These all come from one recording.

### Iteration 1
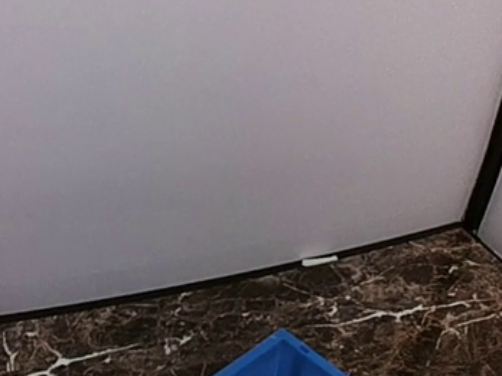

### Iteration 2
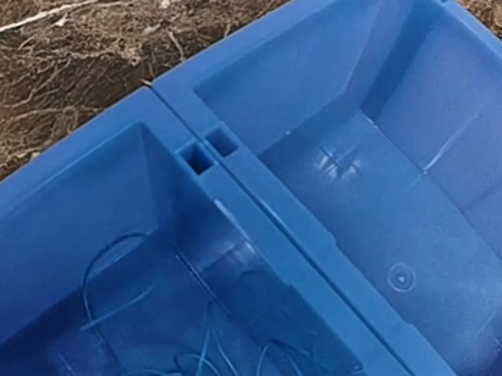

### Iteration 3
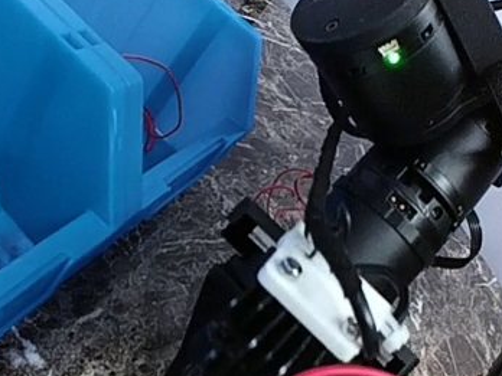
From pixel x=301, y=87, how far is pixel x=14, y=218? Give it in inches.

17.2 inches

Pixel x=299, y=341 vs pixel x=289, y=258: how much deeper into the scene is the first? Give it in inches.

1.4 inches

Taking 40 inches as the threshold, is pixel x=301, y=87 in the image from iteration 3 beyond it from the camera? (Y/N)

N

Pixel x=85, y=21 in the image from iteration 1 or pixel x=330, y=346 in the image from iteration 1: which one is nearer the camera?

Pixel x=85, y=21 in the image from iteration 1

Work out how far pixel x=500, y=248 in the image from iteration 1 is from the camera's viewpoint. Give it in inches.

36.2 inches

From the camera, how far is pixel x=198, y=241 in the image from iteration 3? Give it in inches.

13.0 inches

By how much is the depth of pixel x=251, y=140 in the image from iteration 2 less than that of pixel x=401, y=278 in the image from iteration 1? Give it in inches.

19.7 inches

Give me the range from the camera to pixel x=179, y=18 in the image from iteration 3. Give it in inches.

12.9 inches

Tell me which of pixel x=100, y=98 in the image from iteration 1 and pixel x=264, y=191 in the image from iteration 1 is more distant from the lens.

Pixel x=264, y=191 in the image from iteration 1

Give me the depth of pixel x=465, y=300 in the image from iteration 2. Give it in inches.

10.7 inches

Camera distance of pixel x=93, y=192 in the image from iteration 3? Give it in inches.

8.4 inches

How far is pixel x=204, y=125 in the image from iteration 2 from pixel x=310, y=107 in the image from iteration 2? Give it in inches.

5.4 inches

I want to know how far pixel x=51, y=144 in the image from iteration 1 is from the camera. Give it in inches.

21.5 inches

